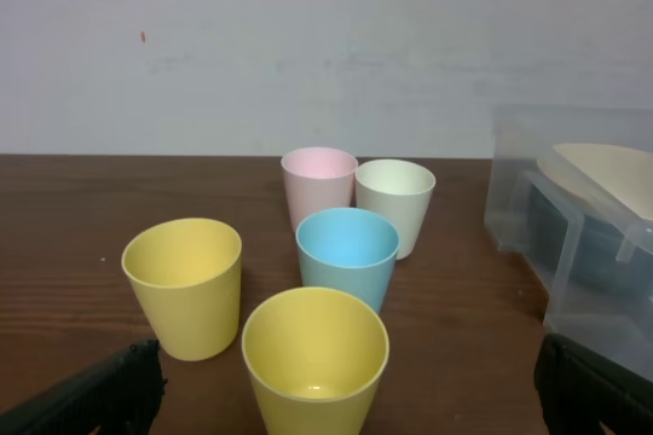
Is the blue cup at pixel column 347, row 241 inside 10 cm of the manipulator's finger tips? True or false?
false

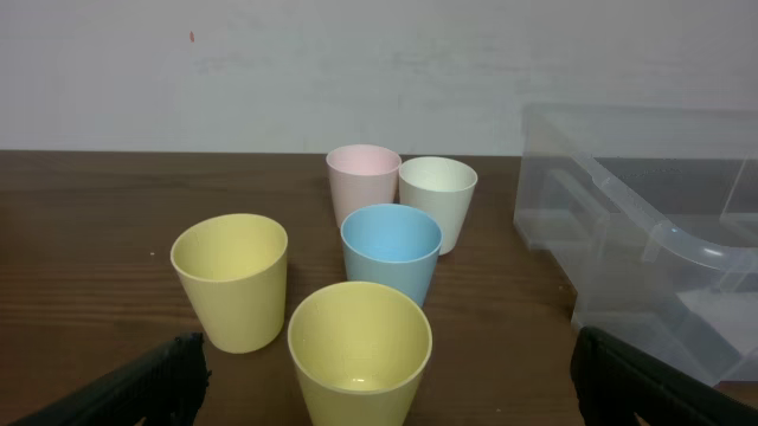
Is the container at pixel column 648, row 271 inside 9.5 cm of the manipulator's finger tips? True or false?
false

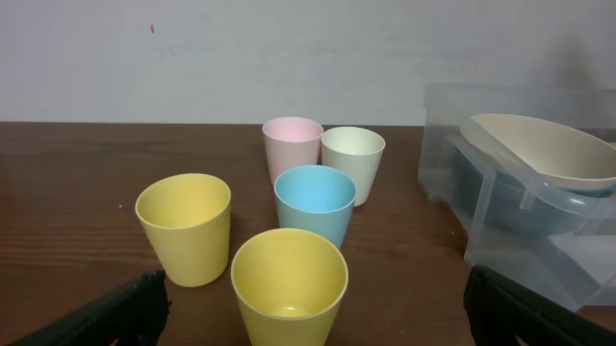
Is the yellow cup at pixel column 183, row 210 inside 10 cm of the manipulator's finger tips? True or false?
false

